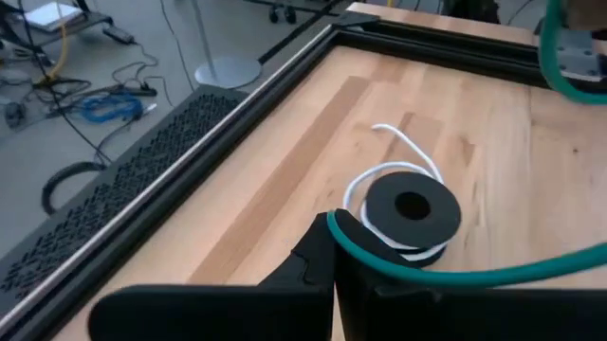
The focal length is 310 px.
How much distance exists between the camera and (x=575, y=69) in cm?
35.9

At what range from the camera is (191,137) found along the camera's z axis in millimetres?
612

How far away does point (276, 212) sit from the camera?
0.864 ft

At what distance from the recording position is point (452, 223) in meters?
0.214

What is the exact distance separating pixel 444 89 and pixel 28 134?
1936 mm

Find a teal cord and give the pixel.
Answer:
(446, 278)

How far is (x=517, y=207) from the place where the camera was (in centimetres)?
26.1

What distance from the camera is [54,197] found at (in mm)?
1246

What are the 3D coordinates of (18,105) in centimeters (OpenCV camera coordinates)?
(-155.3, -36.8, 164.2)

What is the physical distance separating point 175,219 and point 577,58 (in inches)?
19.46

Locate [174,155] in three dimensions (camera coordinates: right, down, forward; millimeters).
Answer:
(-247, -34, 579)

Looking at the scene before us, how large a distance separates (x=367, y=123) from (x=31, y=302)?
12.46 inches

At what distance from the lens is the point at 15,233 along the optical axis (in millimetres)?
1144

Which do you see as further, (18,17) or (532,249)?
(18,17)

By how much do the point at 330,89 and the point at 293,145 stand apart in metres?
0.112

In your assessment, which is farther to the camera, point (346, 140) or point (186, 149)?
point (186, 149)

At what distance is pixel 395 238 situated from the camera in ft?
0.685

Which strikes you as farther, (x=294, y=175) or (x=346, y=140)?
(x=346, y=140)
